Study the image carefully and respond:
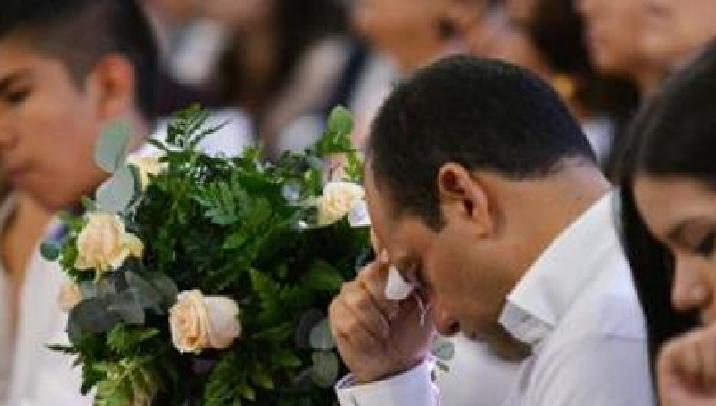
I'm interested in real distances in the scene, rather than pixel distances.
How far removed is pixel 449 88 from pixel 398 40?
6.81m

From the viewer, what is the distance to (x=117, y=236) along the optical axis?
647cm

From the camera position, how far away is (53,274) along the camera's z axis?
8358 millimetres

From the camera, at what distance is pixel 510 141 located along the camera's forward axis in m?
6.17

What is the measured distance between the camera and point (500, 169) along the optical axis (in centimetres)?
618

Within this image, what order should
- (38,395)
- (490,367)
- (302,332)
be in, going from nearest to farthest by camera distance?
(302,332) < (38,395) < (490,367)

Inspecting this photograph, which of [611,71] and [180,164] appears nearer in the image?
[180,164]

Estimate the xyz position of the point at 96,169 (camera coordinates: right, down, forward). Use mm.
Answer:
(-375, -49, 8617)

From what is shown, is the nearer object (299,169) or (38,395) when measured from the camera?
(299,169)

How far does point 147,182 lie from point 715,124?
103 cm

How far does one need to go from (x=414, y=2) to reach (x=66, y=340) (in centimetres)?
536

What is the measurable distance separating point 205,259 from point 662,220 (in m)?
0.86

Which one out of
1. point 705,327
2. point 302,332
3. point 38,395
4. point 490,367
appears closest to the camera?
point 705,327

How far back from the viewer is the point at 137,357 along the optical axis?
6498 millimetres

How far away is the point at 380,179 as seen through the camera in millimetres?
6157

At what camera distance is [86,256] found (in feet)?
21.4

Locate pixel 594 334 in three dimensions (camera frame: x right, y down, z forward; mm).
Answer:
(234, 130, 5937)

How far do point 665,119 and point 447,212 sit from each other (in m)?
0.35

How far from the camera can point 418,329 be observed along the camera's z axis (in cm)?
639

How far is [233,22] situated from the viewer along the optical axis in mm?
15326

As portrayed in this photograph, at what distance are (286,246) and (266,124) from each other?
822 centimetres

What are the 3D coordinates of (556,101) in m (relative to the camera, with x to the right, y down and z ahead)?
(0.21, -0.11, 6.27)
